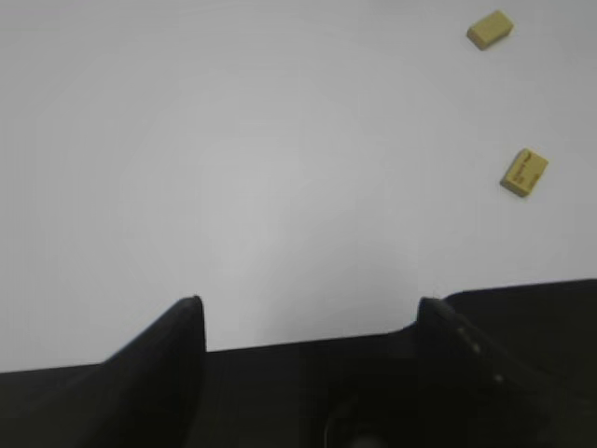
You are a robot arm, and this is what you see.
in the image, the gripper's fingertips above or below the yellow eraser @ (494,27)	Below.
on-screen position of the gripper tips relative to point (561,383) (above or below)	Above.
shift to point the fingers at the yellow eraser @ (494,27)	15.9cm to the right and 7.4cm up.
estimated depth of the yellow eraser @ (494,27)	38.4cm.
